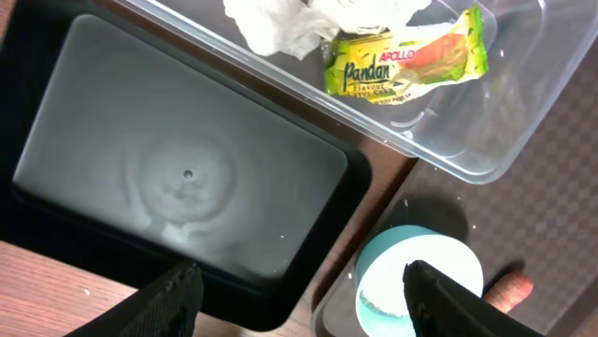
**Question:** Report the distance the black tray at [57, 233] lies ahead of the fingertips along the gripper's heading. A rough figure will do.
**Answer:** Roughly 13 centimetres

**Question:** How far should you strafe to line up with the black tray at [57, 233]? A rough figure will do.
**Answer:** 21 centimetres to the left

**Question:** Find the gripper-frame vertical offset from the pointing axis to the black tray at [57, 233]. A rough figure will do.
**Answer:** 9 centimetres down

